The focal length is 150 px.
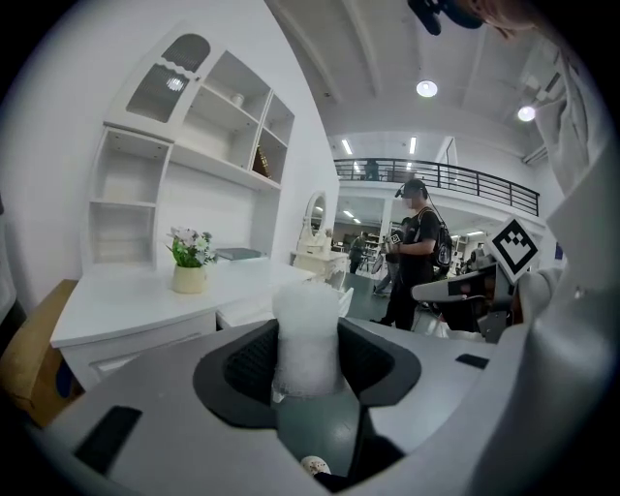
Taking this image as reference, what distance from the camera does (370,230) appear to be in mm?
4439

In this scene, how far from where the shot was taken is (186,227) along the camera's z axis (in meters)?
0.685

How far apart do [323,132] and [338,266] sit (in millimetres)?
1966

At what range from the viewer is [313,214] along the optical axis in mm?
2046

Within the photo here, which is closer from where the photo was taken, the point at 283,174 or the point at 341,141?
the point at 283,174

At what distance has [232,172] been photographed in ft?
2.352

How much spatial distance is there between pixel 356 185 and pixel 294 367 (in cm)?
497.5

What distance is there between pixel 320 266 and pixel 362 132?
487.6 centimetres

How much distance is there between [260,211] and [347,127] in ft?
16.356

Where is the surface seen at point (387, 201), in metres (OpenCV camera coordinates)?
(2.377, -1.402, 3.980)

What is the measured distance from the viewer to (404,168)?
12.454 feet

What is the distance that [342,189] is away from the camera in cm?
456.1

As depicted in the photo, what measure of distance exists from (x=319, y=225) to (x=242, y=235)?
1.396 meters

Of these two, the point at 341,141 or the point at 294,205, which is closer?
the point at 294,205

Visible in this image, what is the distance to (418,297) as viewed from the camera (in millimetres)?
187

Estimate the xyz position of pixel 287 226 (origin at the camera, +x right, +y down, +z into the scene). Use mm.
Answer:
(-220, -239, 1540)

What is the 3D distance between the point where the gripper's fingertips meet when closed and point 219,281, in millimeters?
516

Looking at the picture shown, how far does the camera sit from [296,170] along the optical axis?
148.7 centimetres

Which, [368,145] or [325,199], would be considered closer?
[325,199]

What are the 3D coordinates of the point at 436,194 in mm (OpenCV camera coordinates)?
(3801, -1611, 3366)

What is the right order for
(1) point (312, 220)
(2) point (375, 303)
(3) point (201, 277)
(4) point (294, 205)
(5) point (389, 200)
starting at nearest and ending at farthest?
(3) point (201, 277) < (4) point (294, 205) < (1) point (312, 220) < (2) point (375, 303) < (5) point (389, 200)

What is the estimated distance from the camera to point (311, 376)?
0.249 ft

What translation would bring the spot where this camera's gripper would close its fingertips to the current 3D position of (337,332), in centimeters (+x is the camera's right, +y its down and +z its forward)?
(1.3, 0.6, -1.6)

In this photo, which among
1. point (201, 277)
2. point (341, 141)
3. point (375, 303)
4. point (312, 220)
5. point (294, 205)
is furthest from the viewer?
point (341, 141)

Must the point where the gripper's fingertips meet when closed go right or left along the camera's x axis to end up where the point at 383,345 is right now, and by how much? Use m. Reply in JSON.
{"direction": "right", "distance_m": 0.030}

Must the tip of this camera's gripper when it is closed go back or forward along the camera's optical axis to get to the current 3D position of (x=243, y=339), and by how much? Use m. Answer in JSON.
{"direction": "back", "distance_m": 0.042}

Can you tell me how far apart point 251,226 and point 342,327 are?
3.735 feet
